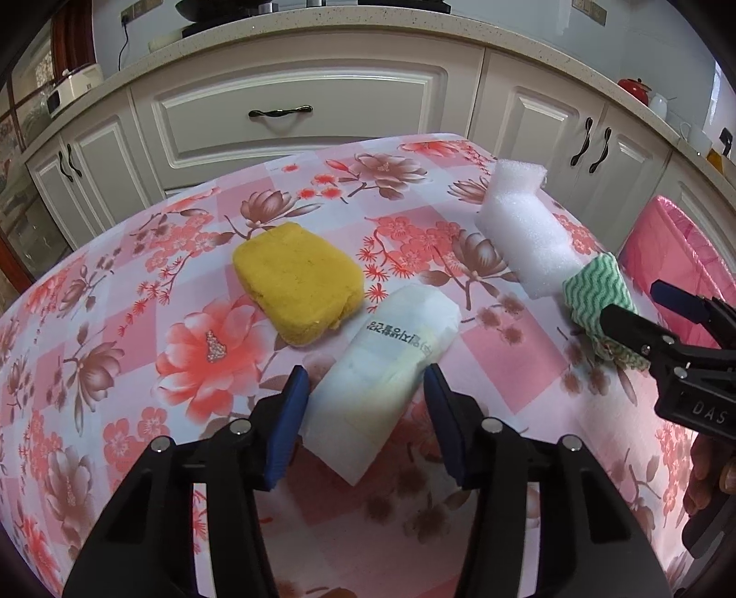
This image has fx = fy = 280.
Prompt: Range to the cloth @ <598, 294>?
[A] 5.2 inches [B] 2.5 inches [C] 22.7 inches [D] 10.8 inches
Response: A

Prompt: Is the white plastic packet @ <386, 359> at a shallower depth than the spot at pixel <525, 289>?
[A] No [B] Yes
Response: B

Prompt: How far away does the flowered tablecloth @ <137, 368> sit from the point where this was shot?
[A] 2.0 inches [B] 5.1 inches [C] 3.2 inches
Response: B

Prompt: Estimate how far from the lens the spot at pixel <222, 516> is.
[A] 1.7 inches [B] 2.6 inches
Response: A

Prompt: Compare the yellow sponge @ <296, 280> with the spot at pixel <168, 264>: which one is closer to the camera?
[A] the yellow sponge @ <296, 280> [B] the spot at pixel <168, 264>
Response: A

